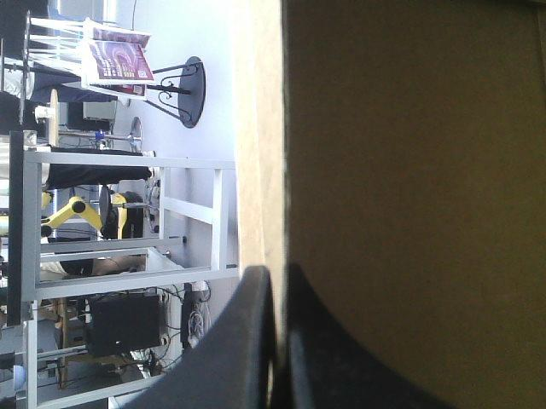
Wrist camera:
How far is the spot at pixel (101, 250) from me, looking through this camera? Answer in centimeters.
Roughly 265.7 cm from the viewpoint.
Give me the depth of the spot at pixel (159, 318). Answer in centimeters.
Estimated at 249.2 cm.
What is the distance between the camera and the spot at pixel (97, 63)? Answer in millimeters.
The depth is 2115 mm.
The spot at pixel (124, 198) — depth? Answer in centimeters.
Maybe 330.4 cm.
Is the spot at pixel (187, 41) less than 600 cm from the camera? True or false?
true
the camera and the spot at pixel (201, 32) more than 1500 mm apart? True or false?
true
